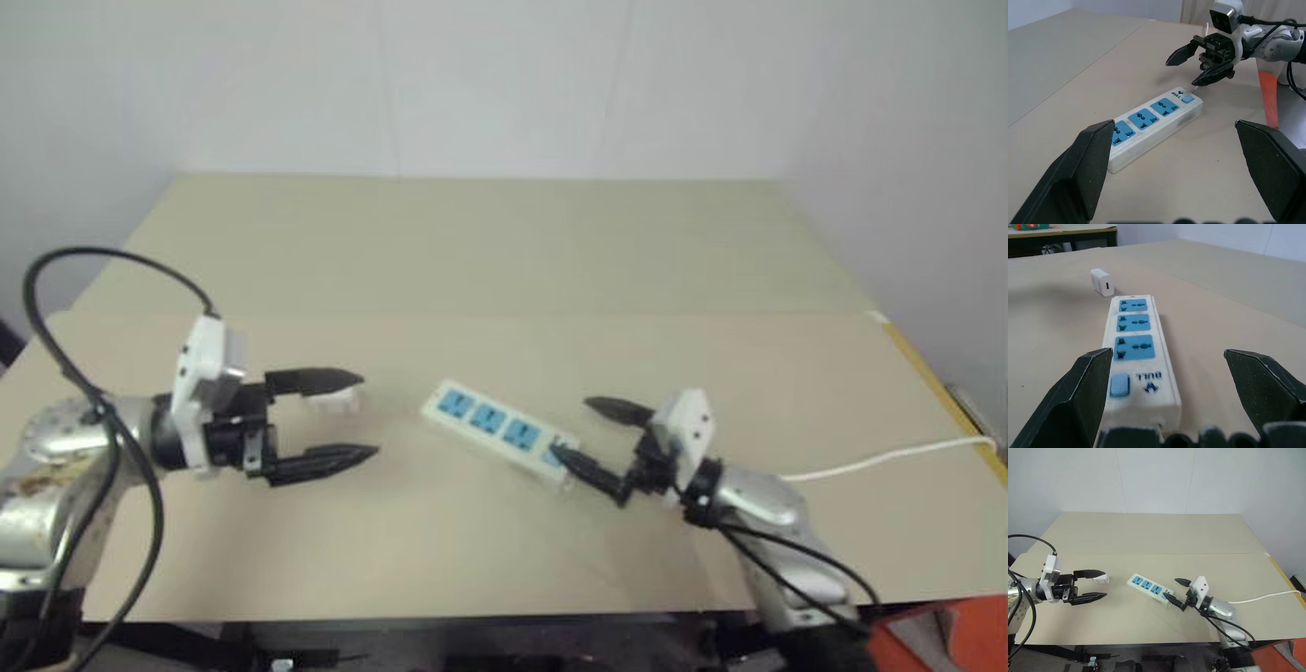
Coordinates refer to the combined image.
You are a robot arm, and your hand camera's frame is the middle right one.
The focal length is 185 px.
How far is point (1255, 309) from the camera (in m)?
0.292
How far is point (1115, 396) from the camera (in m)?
0.121
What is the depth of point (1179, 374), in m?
0.176
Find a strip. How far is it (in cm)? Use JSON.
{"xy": [1136, 340], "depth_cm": 17.2}
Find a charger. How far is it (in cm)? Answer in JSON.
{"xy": [1103, 282], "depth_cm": 31.2}
